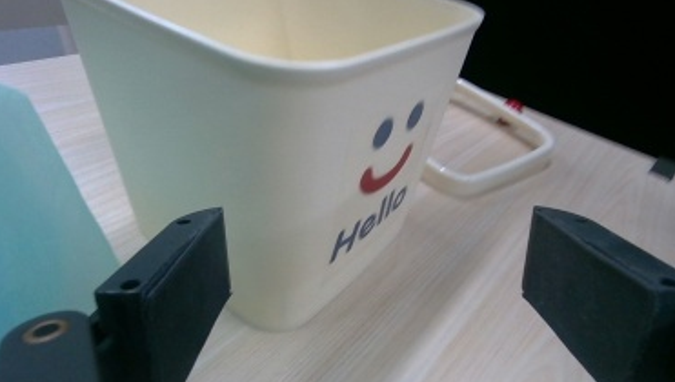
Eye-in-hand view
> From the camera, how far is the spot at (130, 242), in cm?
24.2 centimeters
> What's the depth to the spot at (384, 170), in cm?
18.7 centimeters
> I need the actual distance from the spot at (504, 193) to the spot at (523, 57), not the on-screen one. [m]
0.374 meters
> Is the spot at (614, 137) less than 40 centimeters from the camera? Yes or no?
no
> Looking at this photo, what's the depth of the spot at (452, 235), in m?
0.283 meters
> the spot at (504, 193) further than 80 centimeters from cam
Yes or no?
no
